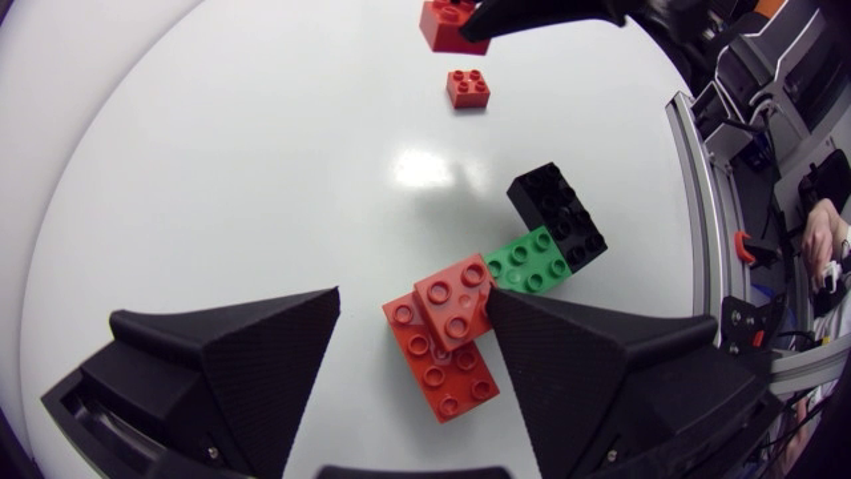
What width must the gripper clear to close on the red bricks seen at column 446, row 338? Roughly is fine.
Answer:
About 3cm.
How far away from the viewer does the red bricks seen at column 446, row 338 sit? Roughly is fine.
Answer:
About 11cm.
